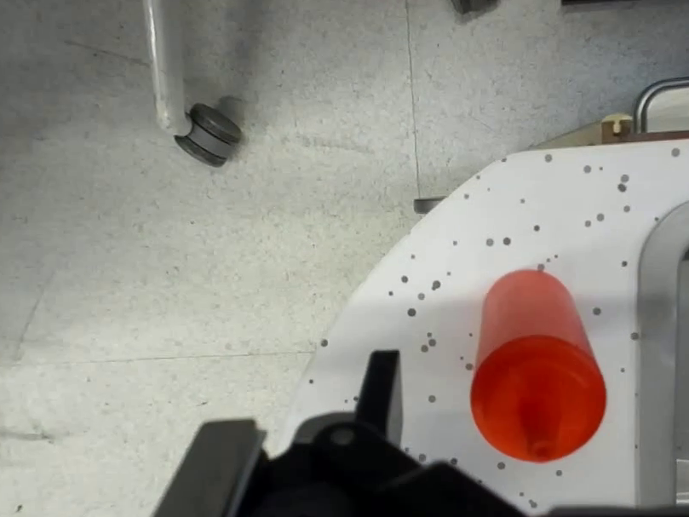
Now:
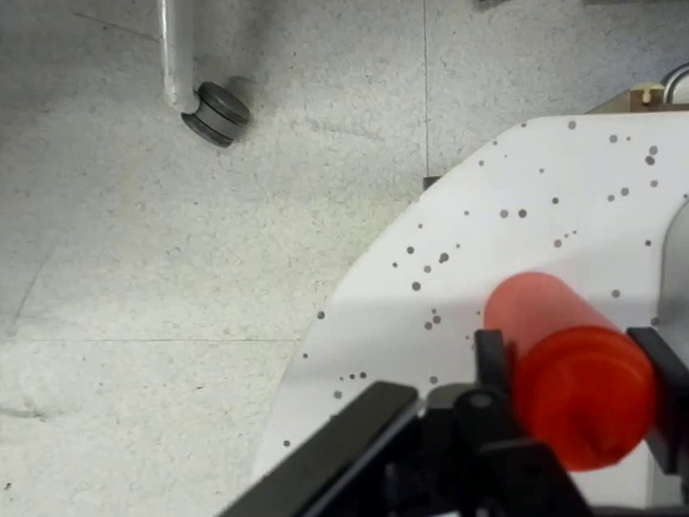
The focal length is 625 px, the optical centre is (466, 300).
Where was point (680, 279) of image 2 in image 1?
[656, 296]
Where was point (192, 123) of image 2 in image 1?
[185, 144]
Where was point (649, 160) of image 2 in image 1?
[621, 187]
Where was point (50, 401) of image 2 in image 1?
[57, 423]
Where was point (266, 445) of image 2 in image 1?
hidden
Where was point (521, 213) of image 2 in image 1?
[505, 241]
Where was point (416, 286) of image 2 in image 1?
[411, 312]
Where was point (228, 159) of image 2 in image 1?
[222, 178]
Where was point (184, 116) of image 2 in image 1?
[177, 138]
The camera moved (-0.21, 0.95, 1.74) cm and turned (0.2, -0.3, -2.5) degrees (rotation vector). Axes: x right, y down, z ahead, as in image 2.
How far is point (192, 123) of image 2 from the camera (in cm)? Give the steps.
Same point in image 1: (185, 144)
Lens distortion: small
Without the rotation = (185, 144) rotated by (-0.2, 0.3, 2.5) degrees = (196, 135)
Shift in y = 135 - 123 = 12 px
Pixels from centre = 135 - 300 = -165 px
Depth = (focal length × move down - pixels from centre × move ahead) / shift = (625 × 0.95 - (-165) × 1.74) / 12 = (593.75 - (-287.1)) / 12 = 880.85 / 12 = 73.4 cm
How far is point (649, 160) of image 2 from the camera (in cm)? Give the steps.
Same point in image 1: (621, 187)
Lens distortion: small
Without the rotation = (621, 187) rotated by (-0.2, 0.3, 2.5) degrees = (629, 196)
Shift in y = 196 - 160 = 36 px
Pixels from centre = 196 - 300 = -104 px
Depth = (focal length × move down - pixels from centre × move ahead) / shift = (625 × 0.95 - (-104) × 1.74) / 36 = (593.75 - (-180.96)) / 36 = 774.71 / 36 = 21.5 cm
